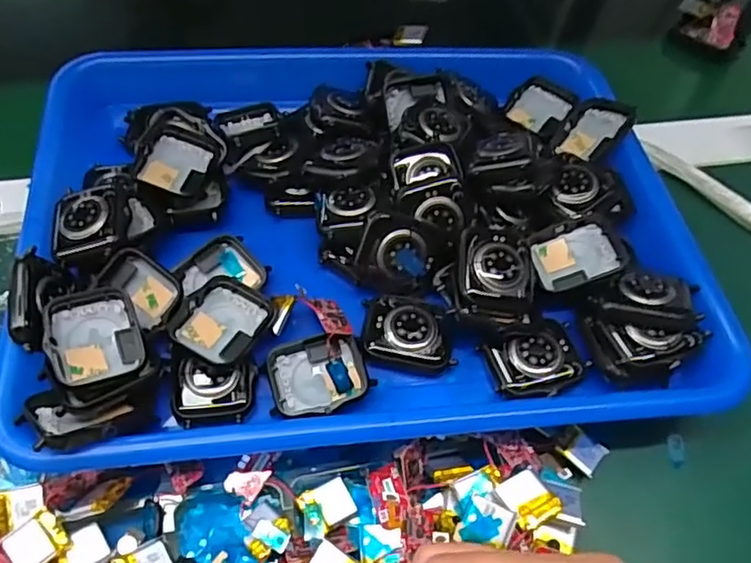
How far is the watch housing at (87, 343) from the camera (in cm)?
25.7
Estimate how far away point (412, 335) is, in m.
0.28
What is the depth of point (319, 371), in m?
0.26
